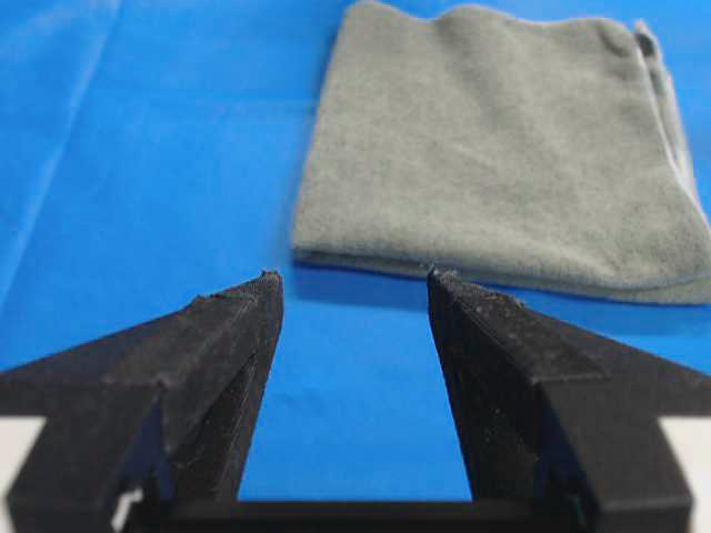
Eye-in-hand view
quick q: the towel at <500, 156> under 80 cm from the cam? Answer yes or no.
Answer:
yes
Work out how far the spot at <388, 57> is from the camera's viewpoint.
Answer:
49.9 cm
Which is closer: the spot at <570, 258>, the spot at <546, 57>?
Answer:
the spot at <570, 258>
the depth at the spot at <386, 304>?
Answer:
38.0 cm
